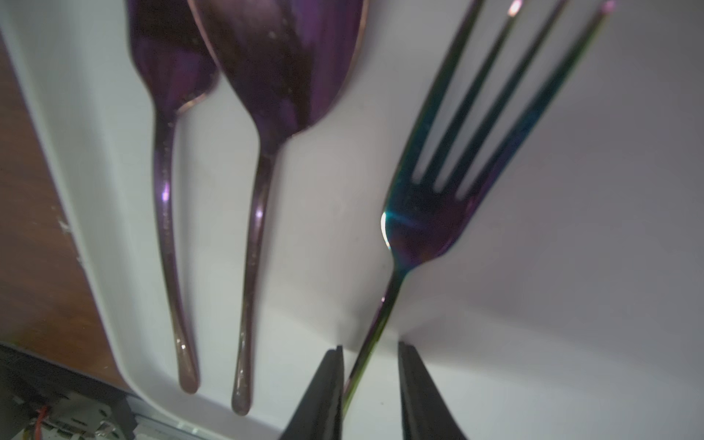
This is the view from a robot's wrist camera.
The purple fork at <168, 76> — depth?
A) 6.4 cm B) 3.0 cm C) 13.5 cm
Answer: A) 6.4 cm
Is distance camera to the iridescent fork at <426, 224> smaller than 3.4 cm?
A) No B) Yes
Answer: A) No
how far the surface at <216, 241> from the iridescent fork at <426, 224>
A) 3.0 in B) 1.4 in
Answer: A) 3.0 in
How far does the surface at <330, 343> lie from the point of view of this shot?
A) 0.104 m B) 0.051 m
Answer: A) 0.104 m
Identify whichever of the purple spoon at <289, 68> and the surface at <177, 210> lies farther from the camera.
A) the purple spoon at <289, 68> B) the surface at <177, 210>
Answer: B) the surface at <177, 210>
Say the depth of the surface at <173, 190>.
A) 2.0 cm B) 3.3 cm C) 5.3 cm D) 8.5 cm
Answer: D) 8.5 cm
